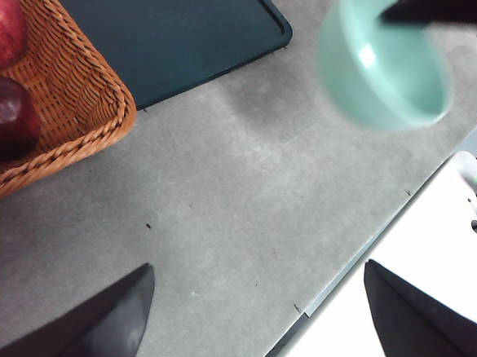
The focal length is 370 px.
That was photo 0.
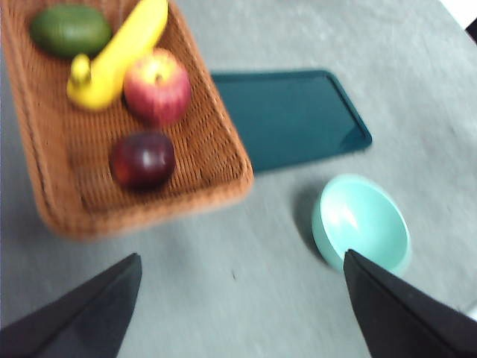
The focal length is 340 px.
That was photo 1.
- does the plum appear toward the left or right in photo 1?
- left
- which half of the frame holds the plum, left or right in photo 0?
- left
